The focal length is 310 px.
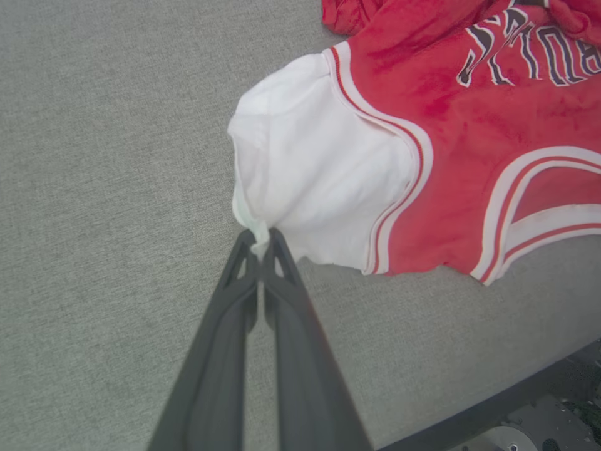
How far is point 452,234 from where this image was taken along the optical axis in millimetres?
198

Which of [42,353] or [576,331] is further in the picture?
[576,331]

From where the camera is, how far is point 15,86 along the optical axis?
0.190 metres

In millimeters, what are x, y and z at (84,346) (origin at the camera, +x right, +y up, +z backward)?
(-123, -69, -164)

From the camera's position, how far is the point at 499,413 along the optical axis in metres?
0.415

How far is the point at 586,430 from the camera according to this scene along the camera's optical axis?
0.428 metres

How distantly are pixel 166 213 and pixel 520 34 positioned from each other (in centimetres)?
28.9

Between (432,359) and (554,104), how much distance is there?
7.47 inches

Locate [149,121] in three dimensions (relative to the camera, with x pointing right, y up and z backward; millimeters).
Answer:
(-99, 68, -191)

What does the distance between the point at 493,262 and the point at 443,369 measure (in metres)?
0.074

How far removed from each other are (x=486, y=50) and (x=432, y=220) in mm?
129

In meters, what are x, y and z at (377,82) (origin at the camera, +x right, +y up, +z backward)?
(0.048, 0.089, -0.193)

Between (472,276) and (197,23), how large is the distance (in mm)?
258

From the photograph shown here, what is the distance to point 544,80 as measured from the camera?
22.5 cm

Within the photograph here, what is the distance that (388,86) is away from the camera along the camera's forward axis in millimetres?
195

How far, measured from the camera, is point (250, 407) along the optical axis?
0.580 ft

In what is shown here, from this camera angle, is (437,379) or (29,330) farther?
(437,379)

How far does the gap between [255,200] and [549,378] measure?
20.75 inches

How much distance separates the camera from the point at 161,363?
6.68 inches

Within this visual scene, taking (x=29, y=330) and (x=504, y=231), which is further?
(x=504, y=231)

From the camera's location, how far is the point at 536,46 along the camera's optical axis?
238 millimetres
